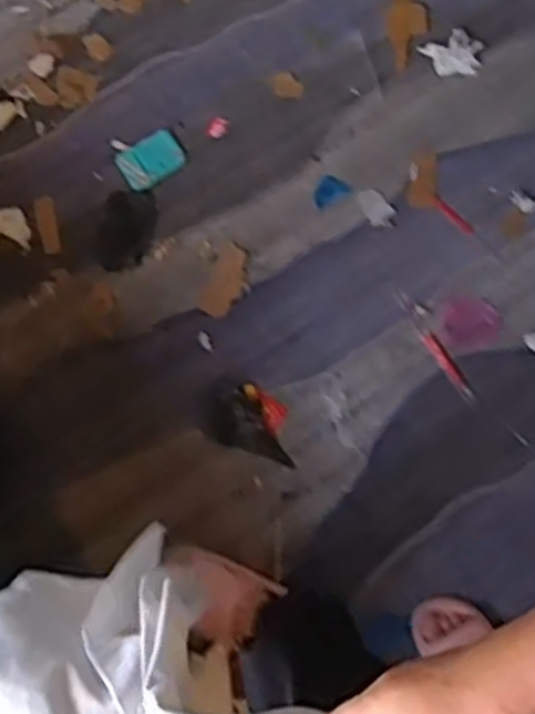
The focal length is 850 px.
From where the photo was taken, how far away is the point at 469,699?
0.450 meters

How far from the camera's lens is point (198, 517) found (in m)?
1.277

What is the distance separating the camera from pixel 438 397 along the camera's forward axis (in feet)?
4.409

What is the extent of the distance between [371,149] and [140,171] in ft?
1.289

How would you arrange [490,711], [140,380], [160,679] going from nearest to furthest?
[490,711], [160,679], [140,380]

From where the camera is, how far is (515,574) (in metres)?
1.312

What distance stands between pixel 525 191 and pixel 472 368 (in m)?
0.316

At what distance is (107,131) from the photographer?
54.62 inches

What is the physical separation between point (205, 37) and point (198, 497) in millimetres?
768

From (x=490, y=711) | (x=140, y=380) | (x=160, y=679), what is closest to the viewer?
(x=490, y=711)

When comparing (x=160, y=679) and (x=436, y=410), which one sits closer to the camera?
(x=160, y=679)

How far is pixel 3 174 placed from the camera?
1.375m

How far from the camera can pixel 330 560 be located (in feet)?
4.288

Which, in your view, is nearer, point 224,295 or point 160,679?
point 160,679

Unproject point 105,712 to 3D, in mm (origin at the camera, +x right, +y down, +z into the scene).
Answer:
(-98, 207, 550)

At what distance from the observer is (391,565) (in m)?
1.312

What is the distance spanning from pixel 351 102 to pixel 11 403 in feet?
2.418

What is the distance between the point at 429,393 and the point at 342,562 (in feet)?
0.921

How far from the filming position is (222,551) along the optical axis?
1.284 metres

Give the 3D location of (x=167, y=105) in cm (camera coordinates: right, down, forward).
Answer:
(-17.1, -42.9, 139.3)

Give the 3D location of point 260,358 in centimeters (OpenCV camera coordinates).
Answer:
(-1.1, -0.3, 133.9)

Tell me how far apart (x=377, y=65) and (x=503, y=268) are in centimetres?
41.4

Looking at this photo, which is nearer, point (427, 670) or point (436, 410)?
point (427, 670)
